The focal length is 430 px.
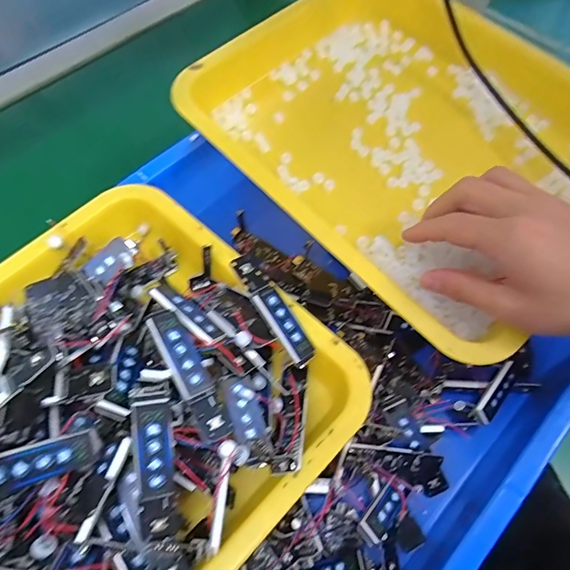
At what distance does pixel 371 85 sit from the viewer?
1.285 feet

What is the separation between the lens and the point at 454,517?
285mm

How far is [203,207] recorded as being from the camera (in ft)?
1.297

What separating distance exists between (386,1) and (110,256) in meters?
0.346

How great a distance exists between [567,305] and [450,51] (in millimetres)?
266

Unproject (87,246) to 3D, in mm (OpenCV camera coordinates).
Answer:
(-146, -27, 328)

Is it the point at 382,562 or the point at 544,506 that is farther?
the point at 544,506

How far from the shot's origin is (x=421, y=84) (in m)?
0.394

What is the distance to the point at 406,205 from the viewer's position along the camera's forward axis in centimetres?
33.6

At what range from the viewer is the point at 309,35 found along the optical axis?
420mm

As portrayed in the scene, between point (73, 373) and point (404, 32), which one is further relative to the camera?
point (404, 32)

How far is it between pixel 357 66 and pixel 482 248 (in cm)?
23.7

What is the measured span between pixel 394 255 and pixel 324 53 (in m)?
0.218

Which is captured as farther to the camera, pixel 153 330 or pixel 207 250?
pixel 207 250

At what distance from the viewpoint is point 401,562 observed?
0.898 ft

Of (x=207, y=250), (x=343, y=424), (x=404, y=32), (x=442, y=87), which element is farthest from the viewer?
(x=404, y=32)

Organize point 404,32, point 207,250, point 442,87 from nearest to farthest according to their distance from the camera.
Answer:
point 207,250
point 442,87
point 404,32

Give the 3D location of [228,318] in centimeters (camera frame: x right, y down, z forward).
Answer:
(-3.6, 2.3, 27.8)

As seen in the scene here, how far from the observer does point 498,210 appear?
0.251 m

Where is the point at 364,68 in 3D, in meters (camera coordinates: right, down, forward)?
(0.073, -0.195, 0.402)

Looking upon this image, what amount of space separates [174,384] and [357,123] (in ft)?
0.861

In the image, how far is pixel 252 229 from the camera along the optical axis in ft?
1.300

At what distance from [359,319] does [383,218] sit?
0.277ft
